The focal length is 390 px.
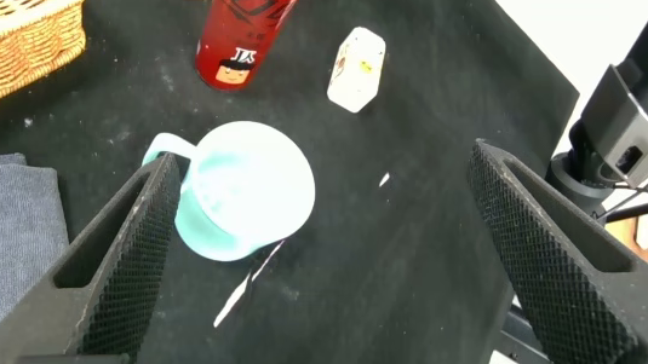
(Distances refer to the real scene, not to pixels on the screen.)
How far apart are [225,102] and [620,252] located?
0.323m

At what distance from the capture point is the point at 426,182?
0.454m

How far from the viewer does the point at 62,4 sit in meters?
0.241

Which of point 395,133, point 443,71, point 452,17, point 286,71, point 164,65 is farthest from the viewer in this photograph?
point 452,17

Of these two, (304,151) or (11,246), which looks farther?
(304,151)

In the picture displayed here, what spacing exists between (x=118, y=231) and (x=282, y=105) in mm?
320

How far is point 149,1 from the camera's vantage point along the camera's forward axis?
353mm

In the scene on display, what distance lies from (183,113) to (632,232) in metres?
2.521

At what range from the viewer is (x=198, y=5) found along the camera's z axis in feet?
1.247

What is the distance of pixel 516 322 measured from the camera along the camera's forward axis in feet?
1.474

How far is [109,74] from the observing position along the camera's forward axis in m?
0.308

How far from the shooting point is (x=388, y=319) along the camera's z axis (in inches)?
14.17

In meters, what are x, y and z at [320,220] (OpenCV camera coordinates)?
(-0.004, 0.035, 0.362)

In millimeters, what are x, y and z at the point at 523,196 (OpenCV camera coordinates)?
(48, 3, 99)

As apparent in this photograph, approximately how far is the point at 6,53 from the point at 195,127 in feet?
0.460

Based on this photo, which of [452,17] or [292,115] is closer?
[292,115]

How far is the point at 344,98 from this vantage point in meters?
0.416

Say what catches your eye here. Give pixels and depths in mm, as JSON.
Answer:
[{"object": "mug", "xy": [245, 188], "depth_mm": 232}]
